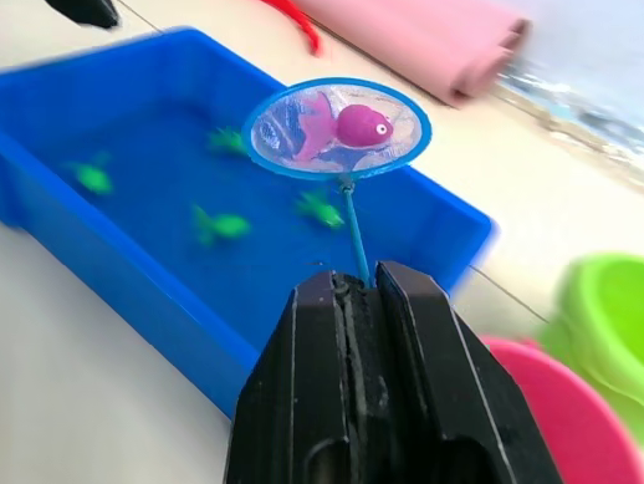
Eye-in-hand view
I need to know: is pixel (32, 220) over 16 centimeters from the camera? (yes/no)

Yes

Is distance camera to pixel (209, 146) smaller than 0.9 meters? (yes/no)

Yes

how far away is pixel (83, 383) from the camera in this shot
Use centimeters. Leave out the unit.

24.9

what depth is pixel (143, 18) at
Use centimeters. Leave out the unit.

52.7

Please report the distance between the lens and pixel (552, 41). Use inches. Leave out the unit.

24.2

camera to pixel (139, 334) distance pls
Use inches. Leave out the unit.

10.7

